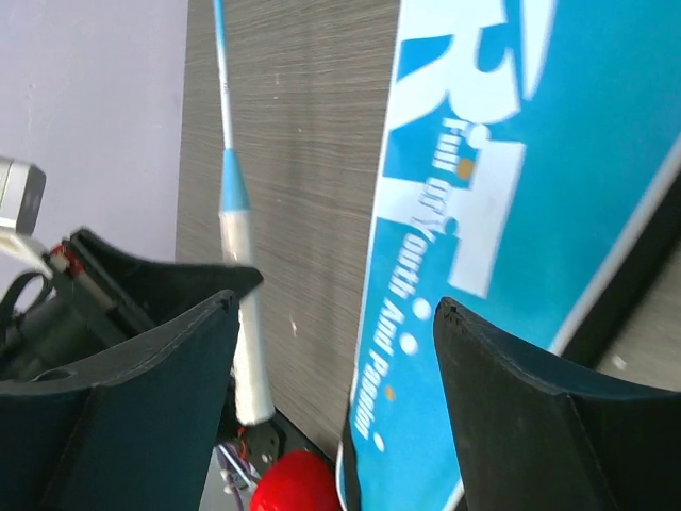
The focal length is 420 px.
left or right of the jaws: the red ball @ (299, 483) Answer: left
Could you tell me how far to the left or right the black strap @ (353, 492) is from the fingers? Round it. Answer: 1 cm to the right
